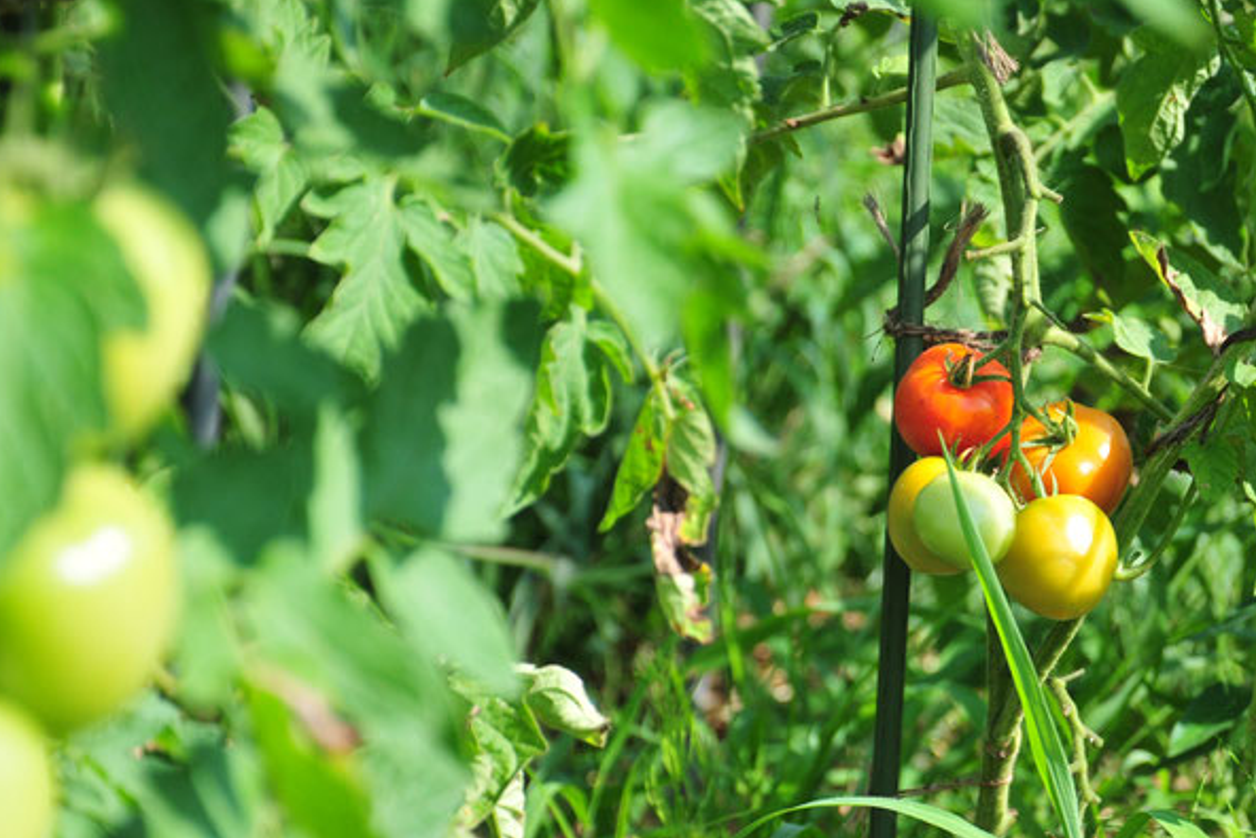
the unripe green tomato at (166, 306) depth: 0.678 m
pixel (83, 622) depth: 0.655 m
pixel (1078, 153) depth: 1.391 m
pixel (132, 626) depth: 0.663 m
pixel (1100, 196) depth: 1.335 m
